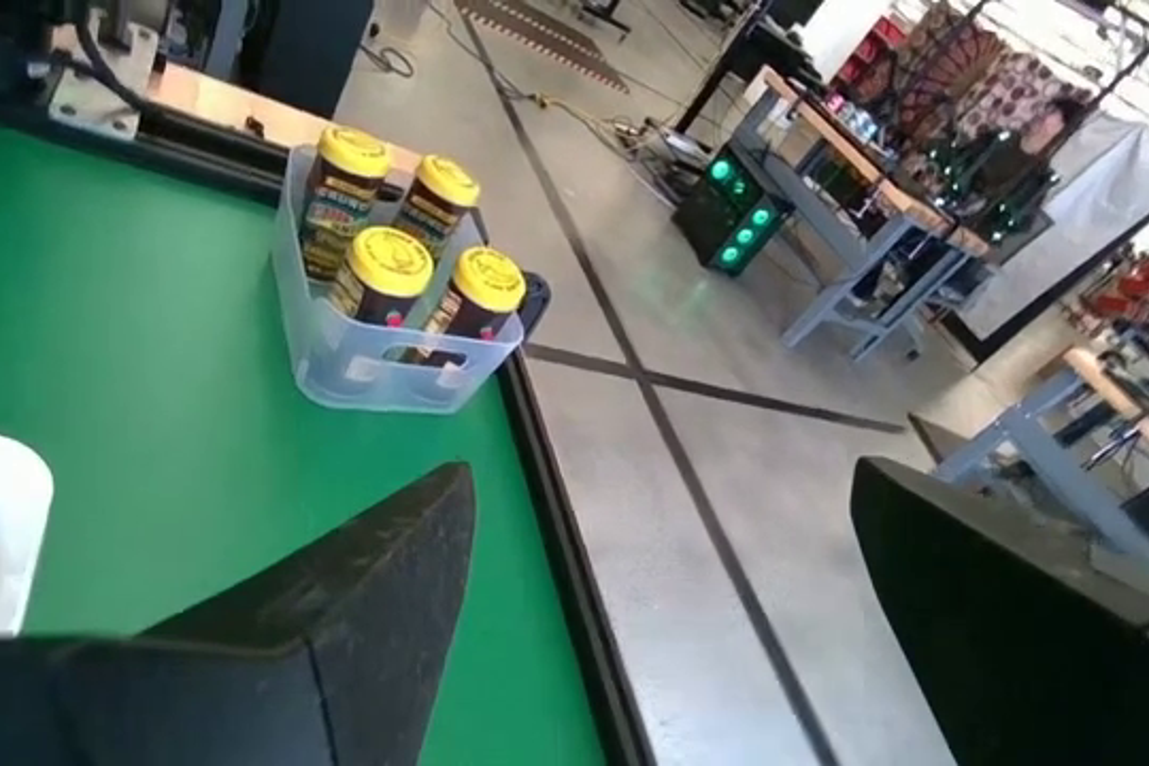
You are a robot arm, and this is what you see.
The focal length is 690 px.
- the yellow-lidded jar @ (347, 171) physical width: 43 millimeters
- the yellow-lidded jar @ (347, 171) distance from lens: 476 millimeters
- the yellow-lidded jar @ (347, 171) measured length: 112 millimeters
